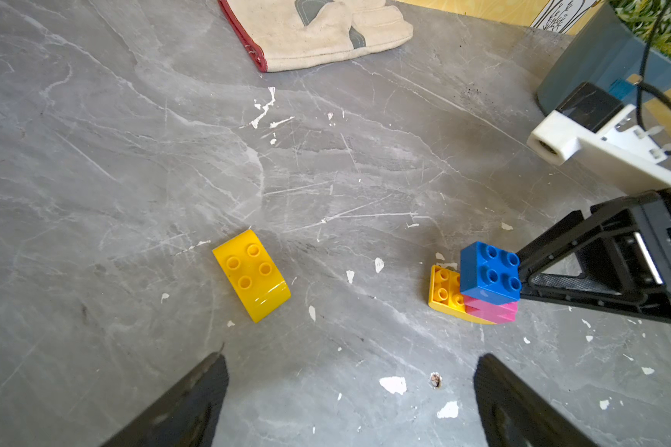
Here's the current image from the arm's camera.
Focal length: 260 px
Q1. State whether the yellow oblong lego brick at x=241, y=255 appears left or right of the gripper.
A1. Left

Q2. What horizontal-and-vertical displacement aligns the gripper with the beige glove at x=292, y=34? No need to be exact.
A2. Left by 7 cm; up by 14 cm

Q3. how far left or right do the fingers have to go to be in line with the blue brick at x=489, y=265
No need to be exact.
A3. Right by 10 cm

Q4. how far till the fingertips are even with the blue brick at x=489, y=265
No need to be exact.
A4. 9 cm

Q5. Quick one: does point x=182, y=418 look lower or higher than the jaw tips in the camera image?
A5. Lower

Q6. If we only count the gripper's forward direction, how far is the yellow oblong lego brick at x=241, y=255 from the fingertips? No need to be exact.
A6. 10 cm

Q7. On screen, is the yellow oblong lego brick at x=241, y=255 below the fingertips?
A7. No

